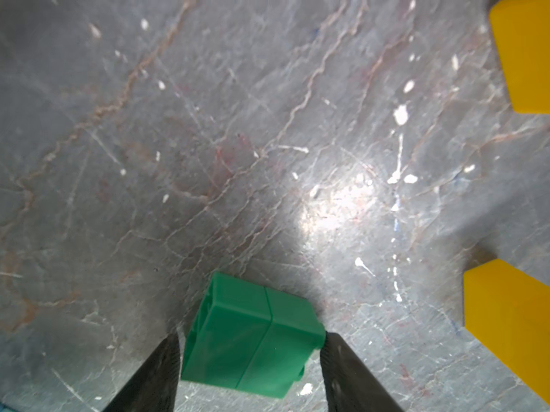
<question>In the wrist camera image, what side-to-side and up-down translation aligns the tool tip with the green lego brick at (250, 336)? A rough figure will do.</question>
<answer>left 0 mm and up 22 mm</answer>
